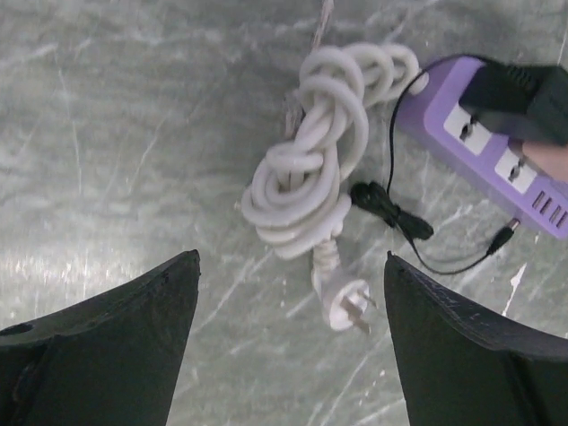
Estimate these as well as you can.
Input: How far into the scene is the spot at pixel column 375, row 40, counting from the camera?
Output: about 22.0 centimetres
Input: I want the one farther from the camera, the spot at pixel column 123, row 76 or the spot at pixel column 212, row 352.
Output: the spot at pixel column 212, row 352
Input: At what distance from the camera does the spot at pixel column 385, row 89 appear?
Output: about 20.7 centimetres
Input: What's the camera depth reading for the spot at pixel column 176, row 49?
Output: about 19.7 centimetres
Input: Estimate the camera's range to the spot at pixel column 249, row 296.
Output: about 24.9 centimetres
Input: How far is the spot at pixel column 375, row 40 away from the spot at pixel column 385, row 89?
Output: about 3.4 centimetres
